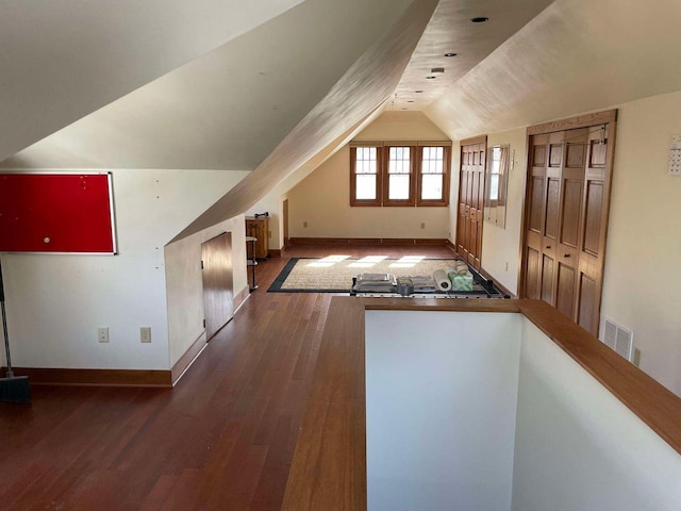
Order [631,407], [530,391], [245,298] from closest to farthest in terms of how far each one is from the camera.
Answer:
[631,407], [530,391], [245,298]

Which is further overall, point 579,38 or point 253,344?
point 253,344

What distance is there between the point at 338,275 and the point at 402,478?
15.1 ft

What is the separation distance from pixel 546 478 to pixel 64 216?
329cm

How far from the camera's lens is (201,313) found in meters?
4.30

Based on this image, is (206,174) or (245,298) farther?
(245,298)

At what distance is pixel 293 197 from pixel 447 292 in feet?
20.0

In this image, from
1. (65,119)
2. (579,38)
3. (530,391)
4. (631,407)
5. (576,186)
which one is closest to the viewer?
(65,119)

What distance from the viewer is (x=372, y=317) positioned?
2580mm

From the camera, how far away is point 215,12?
1.15 metres

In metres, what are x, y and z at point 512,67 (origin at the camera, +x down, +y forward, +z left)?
(-1.54, 4.15, -1.41)

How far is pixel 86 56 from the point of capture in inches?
41.0

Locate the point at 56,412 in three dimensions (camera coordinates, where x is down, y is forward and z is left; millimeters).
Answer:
(1009, 3248, 1823)

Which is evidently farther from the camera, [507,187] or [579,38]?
[507,187]

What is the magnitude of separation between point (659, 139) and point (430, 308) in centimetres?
176

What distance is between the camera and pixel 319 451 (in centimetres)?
137

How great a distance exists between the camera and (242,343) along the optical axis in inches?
176

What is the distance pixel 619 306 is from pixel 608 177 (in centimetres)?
91

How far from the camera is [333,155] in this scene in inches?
375

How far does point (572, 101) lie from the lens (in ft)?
12.9

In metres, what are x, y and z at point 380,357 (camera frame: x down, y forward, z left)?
(0.52, 2.61, -0.21)

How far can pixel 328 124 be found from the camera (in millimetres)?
3572

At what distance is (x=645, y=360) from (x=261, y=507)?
2412mm
